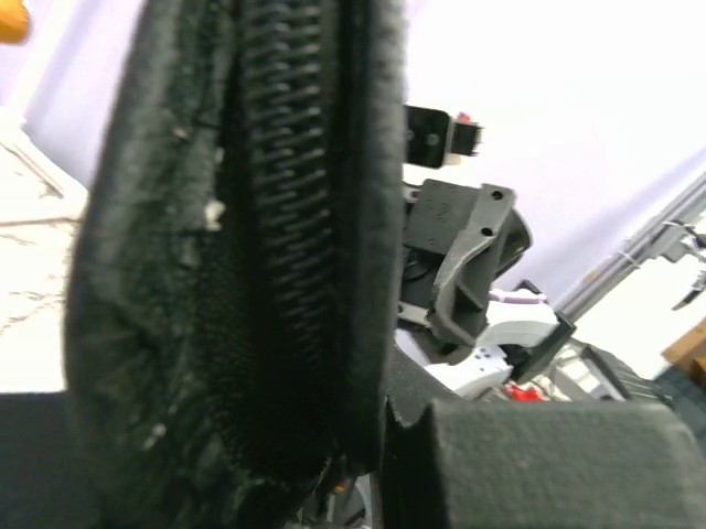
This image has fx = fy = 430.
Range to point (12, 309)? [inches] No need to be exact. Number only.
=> 19
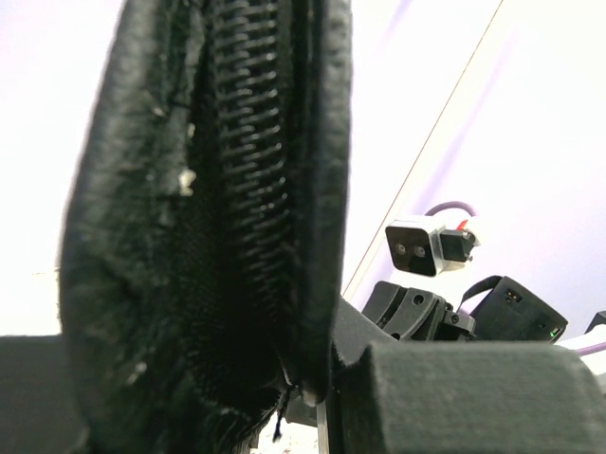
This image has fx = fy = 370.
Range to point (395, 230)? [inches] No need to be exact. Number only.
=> 11
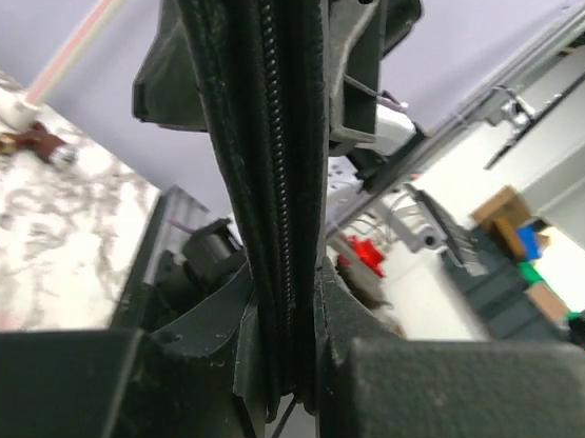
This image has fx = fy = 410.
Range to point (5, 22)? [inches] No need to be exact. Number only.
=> 26
